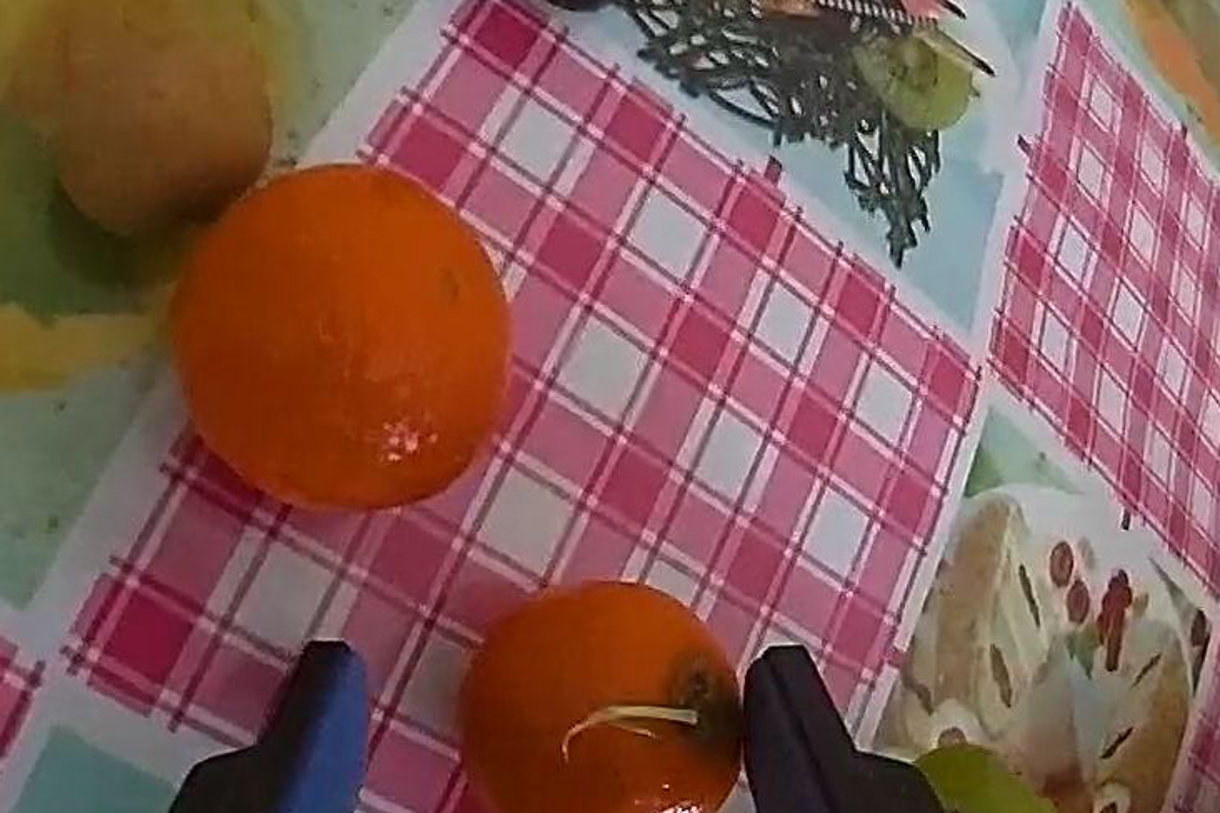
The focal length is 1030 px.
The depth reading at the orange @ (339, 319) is 0.105 m.
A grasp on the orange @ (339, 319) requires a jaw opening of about 0.039 m.
